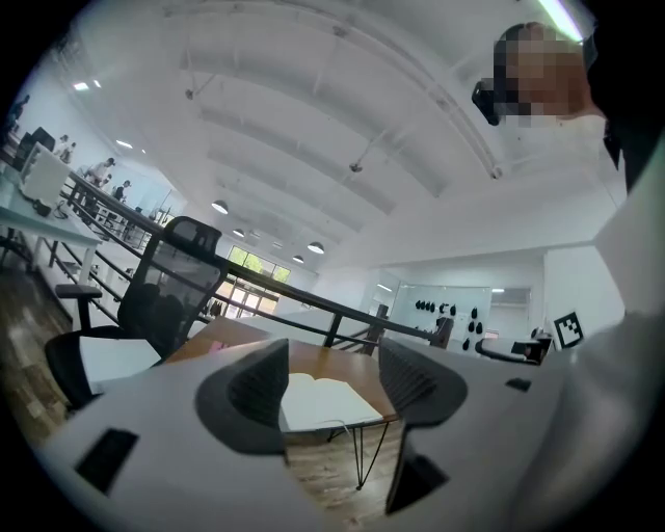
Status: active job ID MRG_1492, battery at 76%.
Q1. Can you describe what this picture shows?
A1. A wide-angle view past a gripper's dark fingers shows an open white book on a wooden table, with a black mesh chair, railings and people in a bright, high-ceilinged room.

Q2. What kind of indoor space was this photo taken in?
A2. An open office or workshop

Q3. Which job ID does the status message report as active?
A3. The active job ID is MRG_1492.

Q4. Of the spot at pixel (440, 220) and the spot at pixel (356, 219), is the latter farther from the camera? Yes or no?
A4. Yes

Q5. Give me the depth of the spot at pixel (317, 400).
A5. ~0.36 m

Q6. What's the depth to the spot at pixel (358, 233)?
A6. ~5.31 m

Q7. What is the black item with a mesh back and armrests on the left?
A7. An office chair

